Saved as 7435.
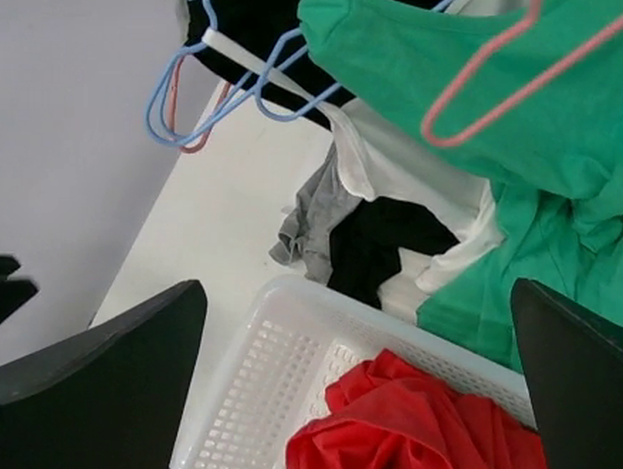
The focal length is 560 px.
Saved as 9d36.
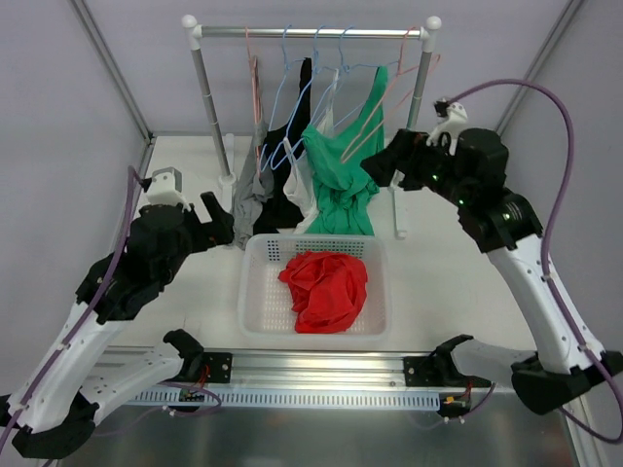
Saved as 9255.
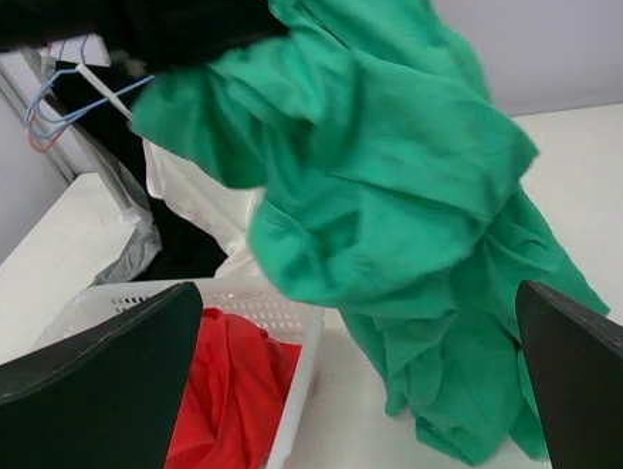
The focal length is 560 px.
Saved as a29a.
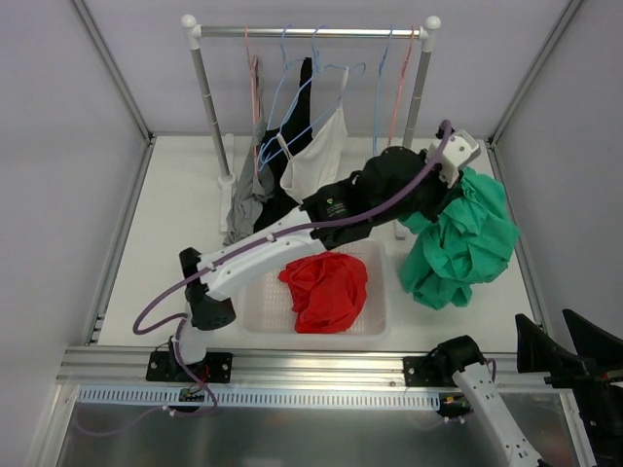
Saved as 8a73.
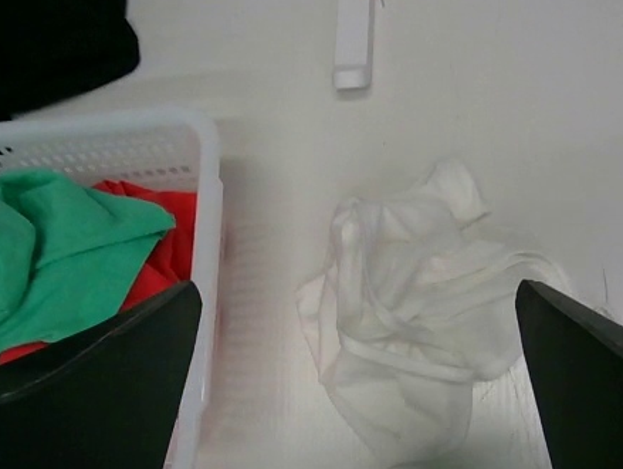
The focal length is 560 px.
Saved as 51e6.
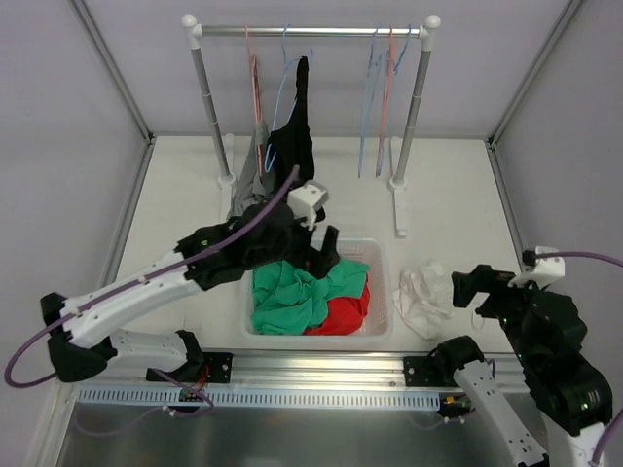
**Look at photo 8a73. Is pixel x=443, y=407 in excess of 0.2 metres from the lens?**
Yes.

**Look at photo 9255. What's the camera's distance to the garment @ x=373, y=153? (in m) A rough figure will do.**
0.31 metres.

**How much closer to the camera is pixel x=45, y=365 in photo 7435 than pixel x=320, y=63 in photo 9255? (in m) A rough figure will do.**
0.21 metres.

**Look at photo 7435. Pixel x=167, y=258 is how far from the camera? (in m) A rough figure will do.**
0.80 metres.

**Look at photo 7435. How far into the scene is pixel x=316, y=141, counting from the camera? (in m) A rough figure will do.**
0.72 metres.

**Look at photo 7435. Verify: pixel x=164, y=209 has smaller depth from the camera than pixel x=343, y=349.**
No.

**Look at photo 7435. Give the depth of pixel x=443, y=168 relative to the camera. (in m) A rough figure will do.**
0.44 metres.

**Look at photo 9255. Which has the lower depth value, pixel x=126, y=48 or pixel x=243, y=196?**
Pixel x=126, y=48.

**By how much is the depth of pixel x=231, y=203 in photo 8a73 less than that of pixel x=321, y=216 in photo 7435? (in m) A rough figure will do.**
0.16 metres.

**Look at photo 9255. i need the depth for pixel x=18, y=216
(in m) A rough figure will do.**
1.17 metres.

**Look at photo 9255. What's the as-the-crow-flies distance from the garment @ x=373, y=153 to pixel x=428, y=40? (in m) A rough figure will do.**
0.07 metres.

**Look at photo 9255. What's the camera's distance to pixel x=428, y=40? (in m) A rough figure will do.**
0.31 metres.

